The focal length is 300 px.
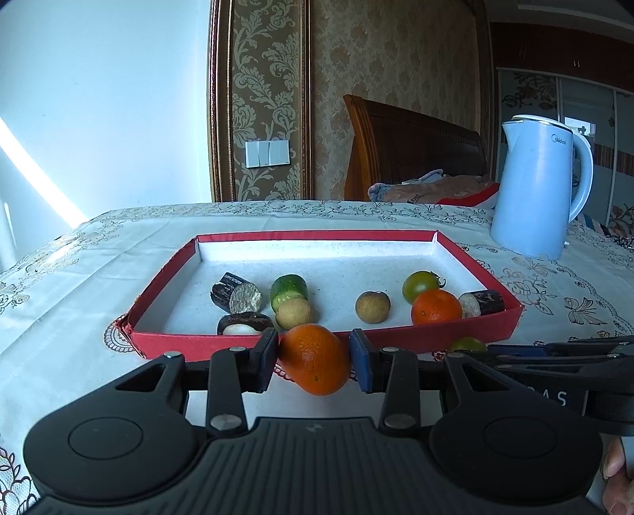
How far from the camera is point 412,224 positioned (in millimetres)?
506

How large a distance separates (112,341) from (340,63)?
1.337m

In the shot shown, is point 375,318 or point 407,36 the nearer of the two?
point 375,318

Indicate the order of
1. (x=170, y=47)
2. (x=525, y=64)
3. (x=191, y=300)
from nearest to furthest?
(x=191, y=300), (x=170, y=47), (x=525, y=64)

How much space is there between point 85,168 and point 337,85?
40.82 inches

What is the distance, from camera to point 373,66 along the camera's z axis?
1225 millimetres

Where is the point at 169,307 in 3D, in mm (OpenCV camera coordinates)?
(-137, 42, 258)

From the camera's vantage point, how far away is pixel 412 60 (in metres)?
1.408

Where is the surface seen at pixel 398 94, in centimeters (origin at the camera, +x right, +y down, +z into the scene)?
(47.2, -93.8, 140.5)

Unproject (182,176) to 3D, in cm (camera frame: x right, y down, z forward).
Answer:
(-41.0, -27.4, 84.2)

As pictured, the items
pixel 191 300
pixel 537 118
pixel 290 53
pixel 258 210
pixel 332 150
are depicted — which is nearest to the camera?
pixel 191 300

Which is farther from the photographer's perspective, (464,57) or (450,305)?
(464,57)

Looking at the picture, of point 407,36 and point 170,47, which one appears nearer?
point 170,47

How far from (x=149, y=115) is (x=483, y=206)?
153.5 cm

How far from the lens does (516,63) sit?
225.8 centimetres

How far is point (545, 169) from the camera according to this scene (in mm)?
340

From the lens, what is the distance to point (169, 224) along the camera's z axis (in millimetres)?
511

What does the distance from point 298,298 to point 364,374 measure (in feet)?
0.447

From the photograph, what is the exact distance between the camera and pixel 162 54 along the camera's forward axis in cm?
65.2

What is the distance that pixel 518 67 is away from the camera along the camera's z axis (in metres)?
2.263

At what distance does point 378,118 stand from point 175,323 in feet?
4.285

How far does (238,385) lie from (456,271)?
0.307 meters

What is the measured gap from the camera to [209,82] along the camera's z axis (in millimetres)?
742
